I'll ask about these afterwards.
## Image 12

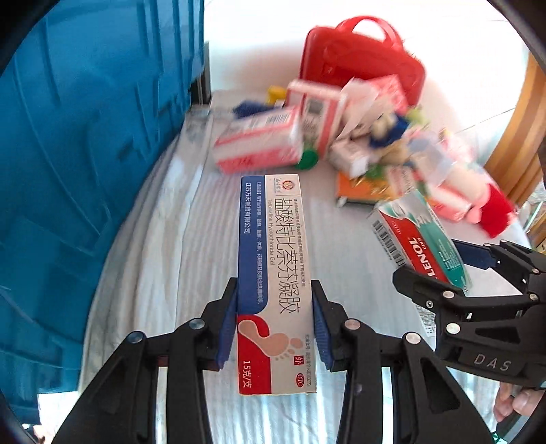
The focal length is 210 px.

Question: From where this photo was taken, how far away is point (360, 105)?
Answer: 25.7cm

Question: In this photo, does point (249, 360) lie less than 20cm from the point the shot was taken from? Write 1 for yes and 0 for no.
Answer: 1

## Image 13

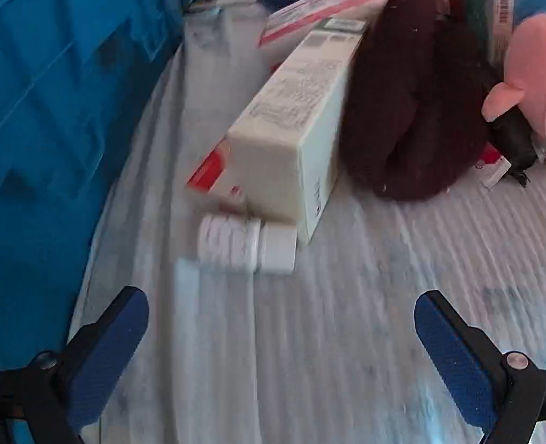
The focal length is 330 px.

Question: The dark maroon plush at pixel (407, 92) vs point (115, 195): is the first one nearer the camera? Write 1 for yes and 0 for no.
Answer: 1

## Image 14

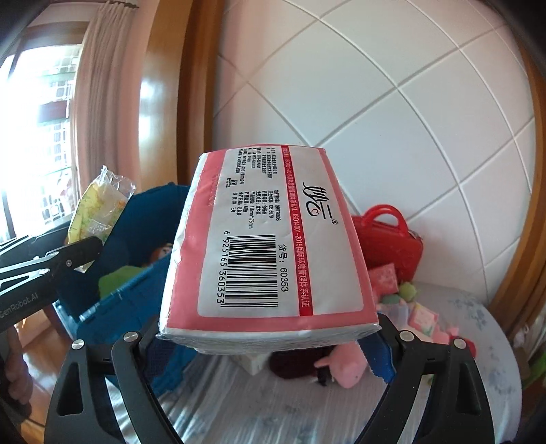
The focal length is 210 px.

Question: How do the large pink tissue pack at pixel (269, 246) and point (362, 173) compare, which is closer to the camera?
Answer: the large pink tissue pack at pixel (269, 246)

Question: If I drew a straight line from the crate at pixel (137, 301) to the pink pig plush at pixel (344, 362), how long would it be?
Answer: 37.5cm

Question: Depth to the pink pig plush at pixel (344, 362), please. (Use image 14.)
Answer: 33.6cm

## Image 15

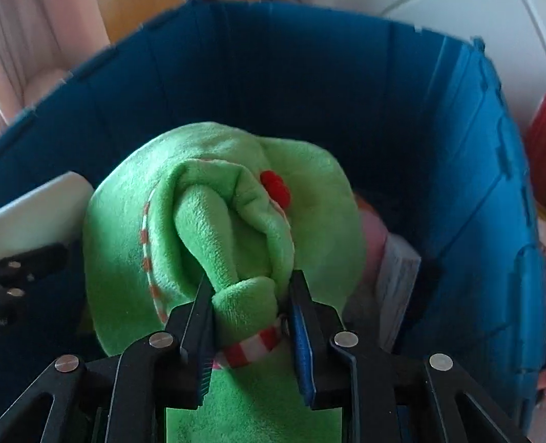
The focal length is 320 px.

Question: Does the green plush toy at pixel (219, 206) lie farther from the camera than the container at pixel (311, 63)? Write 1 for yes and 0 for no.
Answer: 0

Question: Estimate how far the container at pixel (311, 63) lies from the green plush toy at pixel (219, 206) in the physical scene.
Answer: 35.3cm

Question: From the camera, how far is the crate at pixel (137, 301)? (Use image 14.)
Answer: 21.2cm

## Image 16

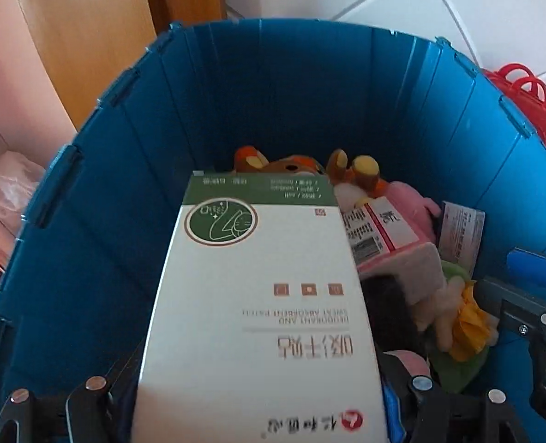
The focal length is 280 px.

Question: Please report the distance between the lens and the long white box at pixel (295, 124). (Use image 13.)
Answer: 13.4cm

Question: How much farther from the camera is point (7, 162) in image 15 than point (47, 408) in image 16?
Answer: 15.4cm

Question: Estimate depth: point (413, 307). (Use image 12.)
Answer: 18.8cm

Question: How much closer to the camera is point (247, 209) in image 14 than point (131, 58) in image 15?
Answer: 20.4cm

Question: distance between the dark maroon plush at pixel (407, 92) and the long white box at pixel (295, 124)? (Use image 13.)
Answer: 8.0cm

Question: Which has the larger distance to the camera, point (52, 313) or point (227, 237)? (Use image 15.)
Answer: point (52, 313)

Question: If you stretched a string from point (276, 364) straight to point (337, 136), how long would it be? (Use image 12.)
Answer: 32.1cm

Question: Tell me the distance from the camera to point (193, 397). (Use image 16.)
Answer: 6.9cm

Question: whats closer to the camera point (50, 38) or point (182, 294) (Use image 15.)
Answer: point (182, 294)

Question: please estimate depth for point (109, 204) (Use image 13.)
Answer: 21.7cm

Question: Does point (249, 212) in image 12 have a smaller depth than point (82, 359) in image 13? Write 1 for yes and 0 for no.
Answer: 0

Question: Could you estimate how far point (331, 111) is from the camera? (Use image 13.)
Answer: 15.1cm

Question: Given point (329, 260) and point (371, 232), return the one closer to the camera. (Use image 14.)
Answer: point (329, 260)

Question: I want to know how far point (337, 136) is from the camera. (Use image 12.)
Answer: 30.4cm

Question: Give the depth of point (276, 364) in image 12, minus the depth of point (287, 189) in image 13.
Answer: -6.4cm

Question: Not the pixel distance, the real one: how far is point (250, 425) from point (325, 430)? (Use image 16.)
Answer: 2.2cm

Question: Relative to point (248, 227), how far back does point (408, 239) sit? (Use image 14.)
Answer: 45.7cm

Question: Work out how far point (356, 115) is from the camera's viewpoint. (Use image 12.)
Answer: 26.7cm

